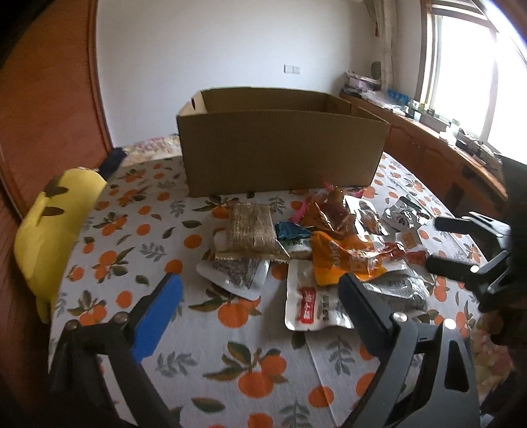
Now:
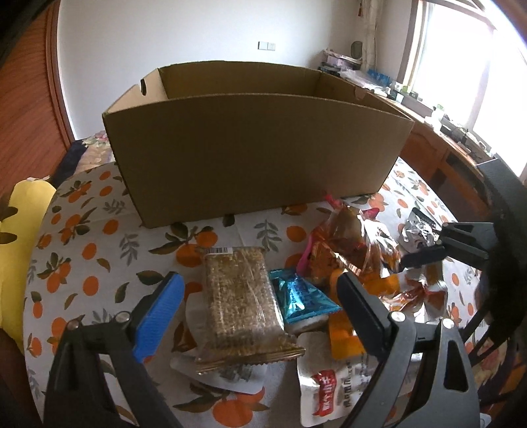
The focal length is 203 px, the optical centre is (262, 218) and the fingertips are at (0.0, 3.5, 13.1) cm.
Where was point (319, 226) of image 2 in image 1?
[313, 196]
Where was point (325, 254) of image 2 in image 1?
[313, 211]
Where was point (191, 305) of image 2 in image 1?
[217, 237]
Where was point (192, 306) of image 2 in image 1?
[218, 237]
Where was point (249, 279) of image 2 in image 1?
[258, 216]
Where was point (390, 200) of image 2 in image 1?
[381, 192]
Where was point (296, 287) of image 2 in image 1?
[290, 226]
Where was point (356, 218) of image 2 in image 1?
[340, 192]
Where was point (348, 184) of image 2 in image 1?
[343, 176]
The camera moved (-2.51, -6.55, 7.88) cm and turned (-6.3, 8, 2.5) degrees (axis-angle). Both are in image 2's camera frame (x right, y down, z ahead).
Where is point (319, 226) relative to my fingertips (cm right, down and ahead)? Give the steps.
Match in image 1: (313, 196)
Lens distortion: small
Corrected for the turn = (313, 196) rotated by (6.3, -8, -2.5) degrees = (283, 172)
Disparity in y = 172 - 226 = -54 px
Pixels from centre = 172 - 218 = -46 px
Depth = (focal length * move down - pixels from centre * move ahead) / disparity = (203 * (-6.55) - (-46) * 7.88) / (-54) = (-1329.65 - (-362.48)) / (-54) = -967.17 / (-54) = 17.9 cm
Right of the camera: about 5.3 cm
Down from the camera: about 0.7 cm
Offset = (right, down, depth) - fingertips = (5.3, 0.7, 17.9) - (0.0, 3.5, 13.1) = (5.3, -2.8, 4.8) cm
Would closing now pinch that exact spot? no
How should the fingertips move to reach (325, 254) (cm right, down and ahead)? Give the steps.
Match in image 1: (313, 211)
Lens distortion: small
Corrected for the turn = (313, 211) rotated by (6.3, -8, -2.5) degrees = (283, 187)
Disparity in y = 187 - 254 = -67 px
Pixels from centre = 187 - 218 = -31 px
Depth = (focal length * move down - pixels from centre * move ahead) / disparity = (203 * (-6.55) - (-31) * 7.88) / (-67) = (-1329.65 - (-244.28)) / (-67) = -1085.37 / (-67) = 16.2 cm
Right of the camera: about 5.3 cm
Down from the camera: about 3.1 cm
Offset = (right, down, depth) - fingertips = (5.3, 3.1, 16.2) - (0.0, 3.5, 13.1) = (5.3, -0.4, 3.1) cm
Would closing now pinch that exact spot? no
